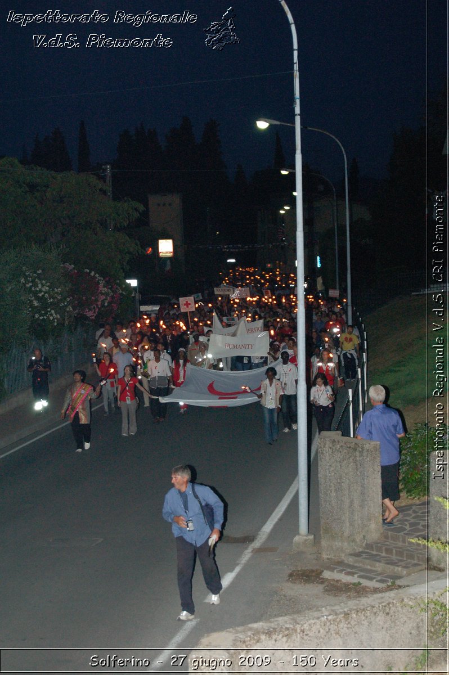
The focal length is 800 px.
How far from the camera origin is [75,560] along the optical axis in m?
9.51

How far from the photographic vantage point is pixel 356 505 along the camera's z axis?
9.17 m

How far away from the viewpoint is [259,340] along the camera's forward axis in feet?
74.5

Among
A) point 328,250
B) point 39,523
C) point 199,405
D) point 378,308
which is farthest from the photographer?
point 328,250

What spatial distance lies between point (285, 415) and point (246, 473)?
4.01 metres

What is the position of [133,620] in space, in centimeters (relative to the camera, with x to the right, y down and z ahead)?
(-87, 272, 766)

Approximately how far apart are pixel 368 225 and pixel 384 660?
60.3 m

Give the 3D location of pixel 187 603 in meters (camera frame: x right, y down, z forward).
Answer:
(-0.36, 2.55, 7.64)

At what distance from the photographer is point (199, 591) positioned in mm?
8555

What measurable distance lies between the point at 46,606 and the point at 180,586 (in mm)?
1461

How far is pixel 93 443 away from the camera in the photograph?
54.7 ft

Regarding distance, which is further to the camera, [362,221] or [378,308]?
[362,221]

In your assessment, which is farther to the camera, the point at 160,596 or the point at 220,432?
the point at 220,432

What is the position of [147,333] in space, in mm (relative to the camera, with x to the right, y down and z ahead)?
(-2379, -130, 24531)

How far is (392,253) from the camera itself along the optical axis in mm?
48938

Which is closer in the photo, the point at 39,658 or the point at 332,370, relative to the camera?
the point at 39,658

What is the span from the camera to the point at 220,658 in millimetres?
5191

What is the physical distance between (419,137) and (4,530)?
3800 centimetres

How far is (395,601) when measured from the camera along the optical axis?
20.3 ft

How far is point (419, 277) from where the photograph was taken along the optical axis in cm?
4538

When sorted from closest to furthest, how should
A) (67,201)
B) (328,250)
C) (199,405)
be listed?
1. (199,405)
2. (67,201)
3. (328,250)

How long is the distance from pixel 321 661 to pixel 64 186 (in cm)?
3019

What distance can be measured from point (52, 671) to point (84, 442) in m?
9.56
